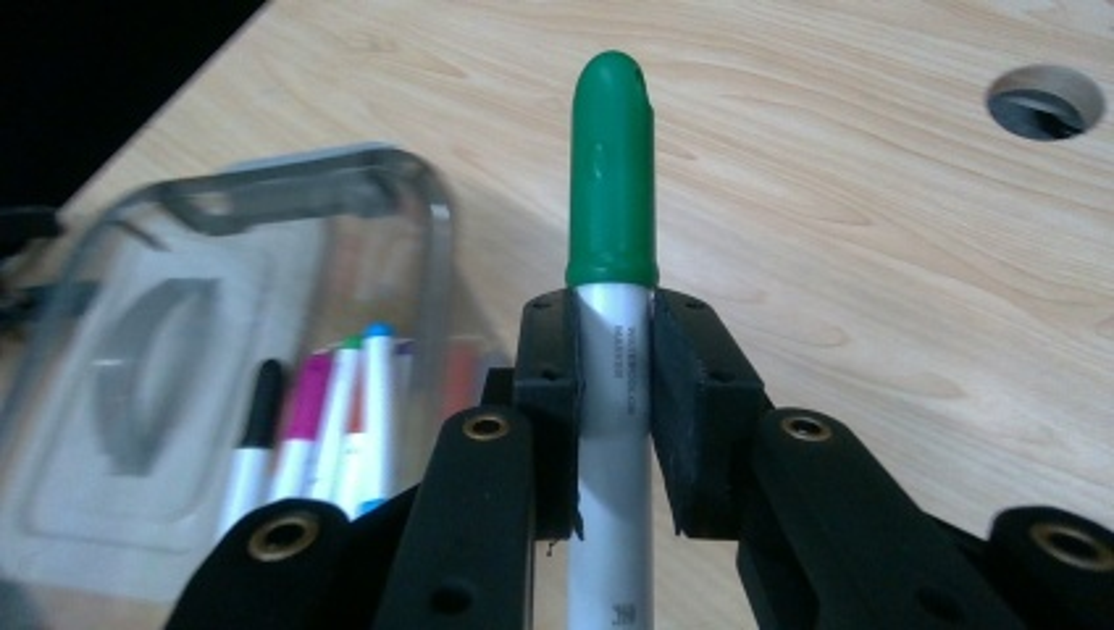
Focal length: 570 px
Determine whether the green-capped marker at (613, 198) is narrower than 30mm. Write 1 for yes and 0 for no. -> 1
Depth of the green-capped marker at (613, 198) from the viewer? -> 105mm.
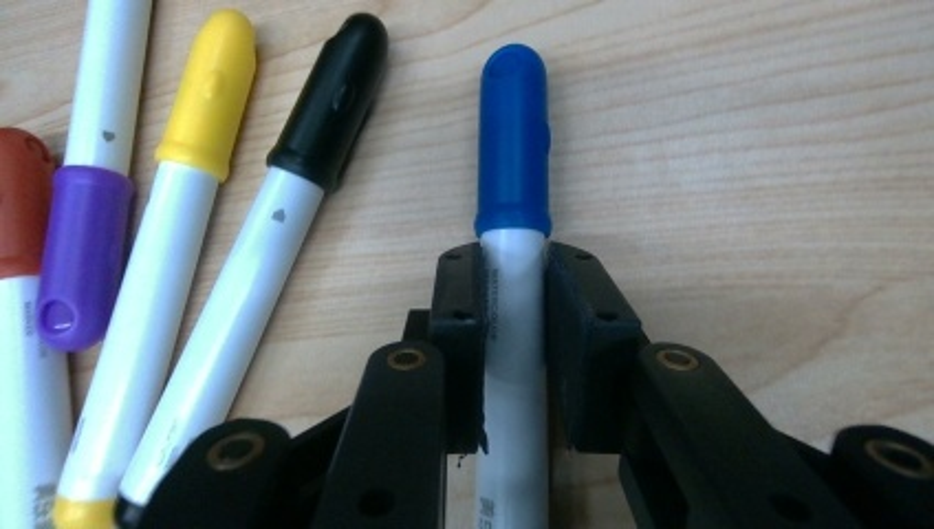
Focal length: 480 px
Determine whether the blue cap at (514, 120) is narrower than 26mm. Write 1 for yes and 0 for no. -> 1
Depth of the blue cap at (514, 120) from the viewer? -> 93mm.
